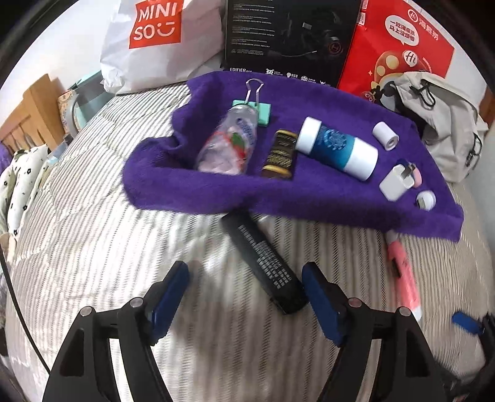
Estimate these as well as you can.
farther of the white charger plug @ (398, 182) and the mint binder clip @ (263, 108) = mint binder clip
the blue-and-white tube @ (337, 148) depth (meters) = 0.140
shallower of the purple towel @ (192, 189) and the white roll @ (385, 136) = purple towel
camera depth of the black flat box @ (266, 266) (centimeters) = 11.1
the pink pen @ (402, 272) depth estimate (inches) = 4.3
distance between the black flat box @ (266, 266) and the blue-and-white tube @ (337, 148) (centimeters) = 11.3
